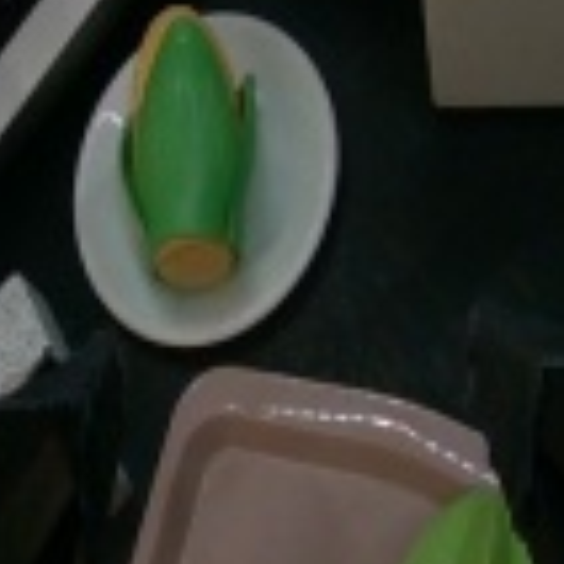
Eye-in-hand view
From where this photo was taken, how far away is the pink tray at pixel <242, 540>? 11.3 in.
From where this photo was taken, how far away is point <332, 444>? 11.1 in.
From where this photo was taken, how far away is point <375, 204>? 12.1 in.
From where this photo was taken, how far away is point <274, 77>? 12.8 in.
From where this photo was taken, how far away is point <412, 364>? 11.3 in.
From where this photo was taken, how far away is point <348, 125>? 12.6 in.
